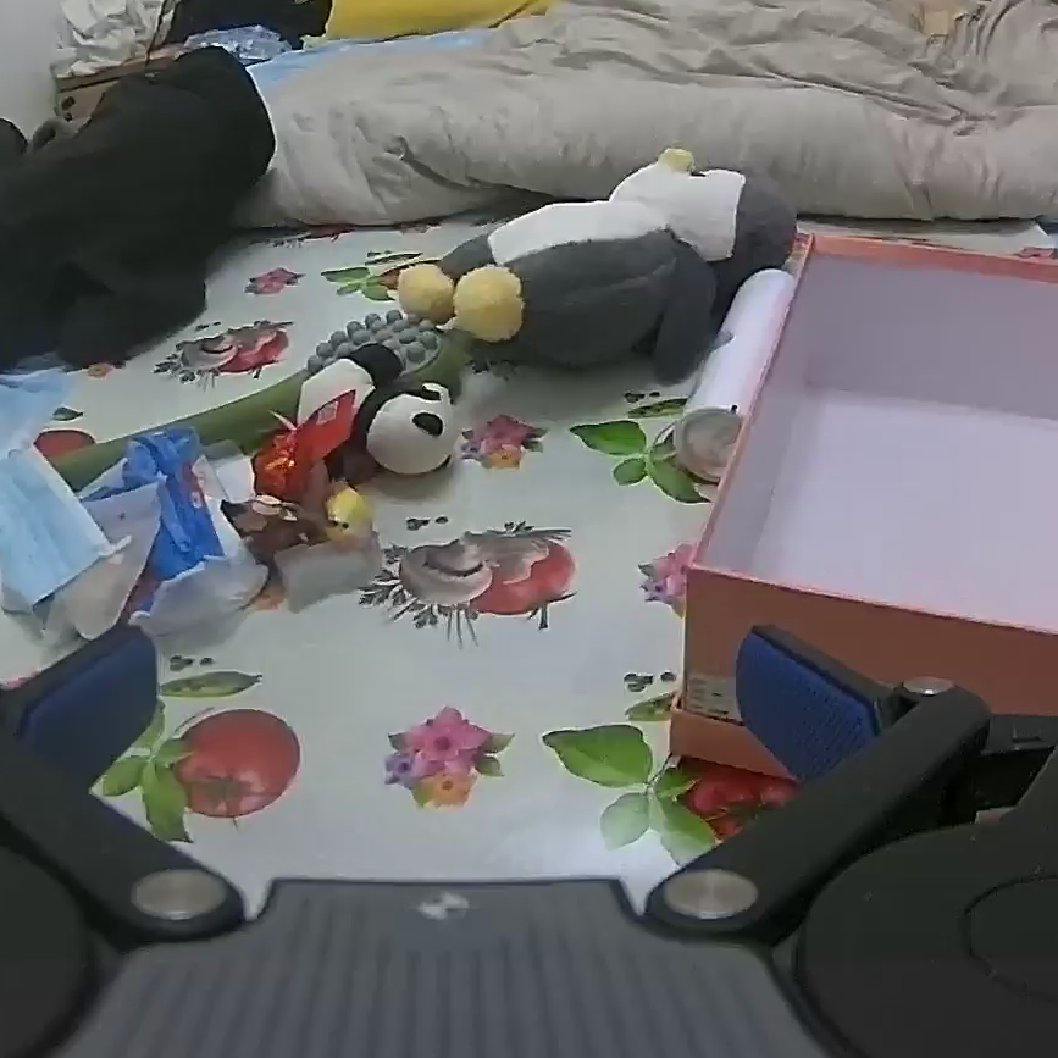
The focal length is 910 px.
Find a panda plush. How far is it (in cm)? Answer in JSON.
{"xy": [403, 425], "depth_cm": 56.0}
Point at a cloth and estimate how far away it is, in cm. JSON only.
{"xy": [77, 248], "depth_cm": 78.0}
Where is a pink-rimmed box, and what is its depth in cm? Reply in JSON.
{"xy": [1019, 480], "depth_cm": 49.2}
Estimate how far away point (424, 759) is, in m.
0.41
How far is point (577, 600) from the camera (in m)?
0.49
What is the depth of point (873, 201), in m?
0.78
